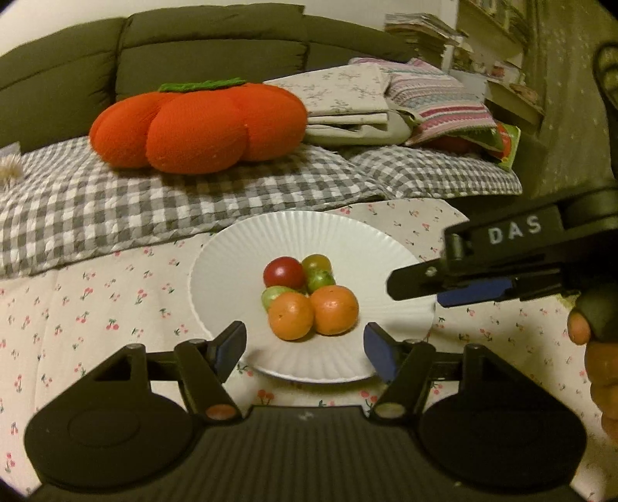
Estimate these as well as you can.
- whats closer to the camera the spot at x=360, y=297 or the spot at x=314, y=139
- The spot at x=360, y=297
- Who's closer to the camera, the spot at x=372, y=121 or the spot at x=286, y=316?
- The spot at x=286, y=316
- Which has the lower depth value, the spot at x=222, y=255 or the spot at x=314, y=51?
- The spot at x=222, y=255
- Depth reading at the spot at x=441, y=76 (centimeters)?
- Roughly 63.3cm
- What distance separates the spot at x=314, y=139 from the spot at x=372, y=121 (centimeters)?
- Roughly 13.0cm
